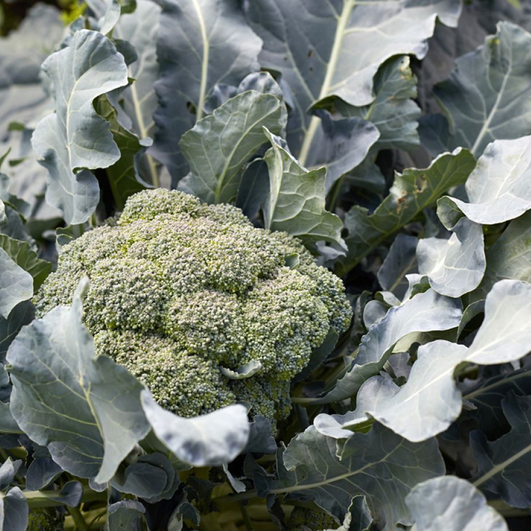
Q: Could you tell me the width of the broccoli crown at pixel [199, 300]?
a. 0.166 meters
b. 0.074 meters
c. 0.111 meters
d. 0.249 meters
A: a
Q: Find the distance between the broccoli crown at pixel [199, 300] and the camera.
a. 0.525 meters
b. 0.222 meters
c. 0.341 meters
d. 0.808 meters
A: a
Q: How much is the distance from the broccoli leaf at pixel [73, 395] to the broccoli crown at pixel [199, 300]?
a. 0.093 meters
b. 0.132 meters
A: a
